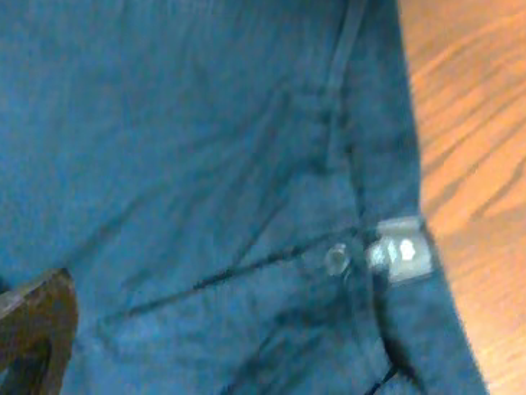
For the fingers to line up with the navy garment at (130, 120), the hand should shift one hundred twenty-nine millimetres to the left.
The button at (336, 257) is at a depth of three hundred twenty millimetres.
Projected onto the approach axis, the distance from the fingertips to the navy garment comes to two hundred forty-nine millimetres.
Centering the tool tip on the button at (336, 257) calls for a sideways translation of twenty-three millimetres to the right.
